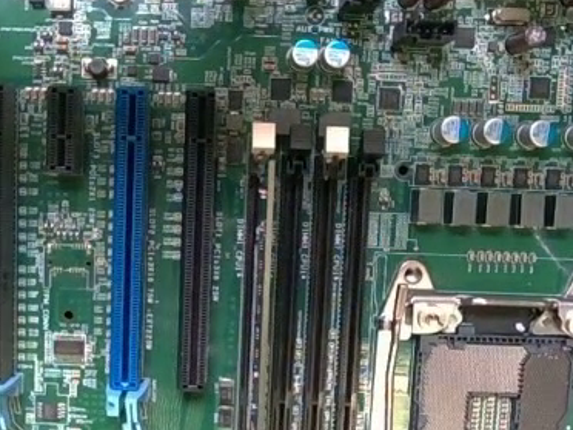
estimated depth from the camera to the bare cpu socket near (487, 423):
0.201 meters
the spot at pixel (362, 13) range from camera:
0.191 meters
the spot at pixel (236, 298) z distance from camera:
0.190 meters
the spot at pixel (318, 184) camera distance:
0.189 meters
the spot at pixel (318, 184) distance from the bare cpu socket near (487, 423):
0.095 meters
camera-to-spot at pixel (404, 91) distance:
0.195 meters
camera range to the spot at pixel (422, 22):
0.185 meters
